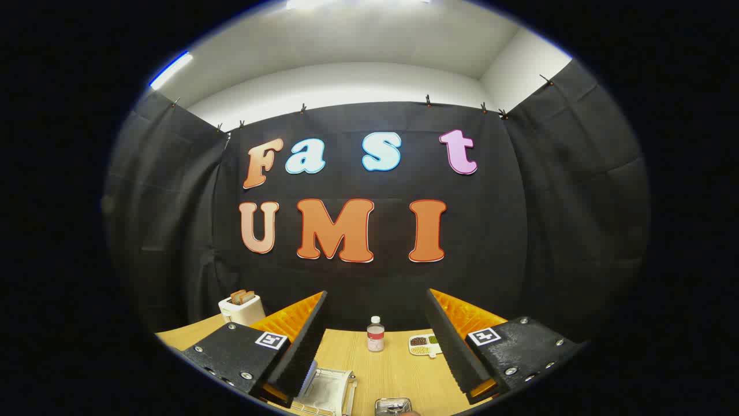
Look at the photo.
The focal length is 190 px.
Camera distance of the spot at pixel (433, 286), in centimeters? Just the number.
70.3
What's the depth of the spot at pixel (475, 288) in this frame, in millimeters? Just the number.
680
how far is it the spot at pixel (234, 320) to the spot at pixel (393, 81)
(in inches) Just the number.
63.1
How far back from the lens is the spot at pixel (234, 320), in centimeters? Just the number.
43.3
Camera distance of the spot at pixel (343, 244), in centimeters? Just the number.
76.0
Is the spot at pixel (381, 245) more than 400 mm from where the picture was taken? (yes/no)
Yes.
